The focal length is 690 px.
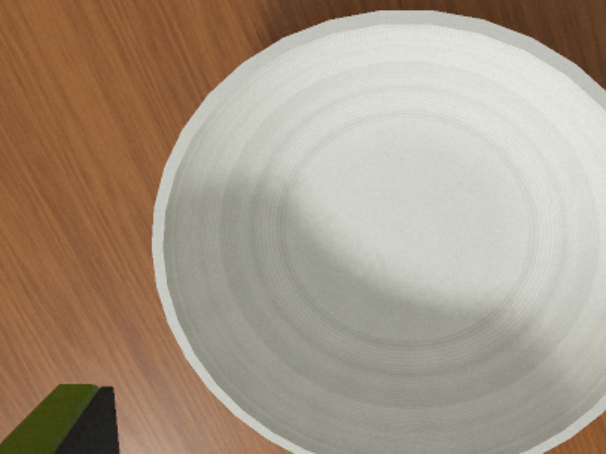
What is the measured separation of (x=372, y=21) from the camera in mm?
149

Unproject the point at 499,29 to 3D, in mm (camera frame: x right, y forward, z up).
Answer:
(42, 145, 43)

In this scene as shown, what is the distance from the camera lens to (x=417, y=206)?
0.19 metres

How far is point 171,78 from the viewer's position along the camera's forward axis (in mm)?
193

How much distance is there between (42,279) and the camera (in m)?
0.23

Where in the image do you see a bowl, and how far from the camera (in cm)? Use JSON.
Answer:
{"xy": [413, 246], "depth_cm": 19.6}

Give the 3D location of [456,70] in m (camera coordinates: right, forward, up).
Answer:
(0.038, 0.166, 0.038)

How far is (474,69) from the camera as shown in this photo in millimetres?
163

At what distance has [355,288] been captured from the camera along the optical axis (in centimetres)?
20.4

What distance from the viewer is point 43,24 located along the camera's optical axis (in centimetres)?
19.4

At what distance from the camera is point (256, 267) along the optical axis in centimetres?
20.2
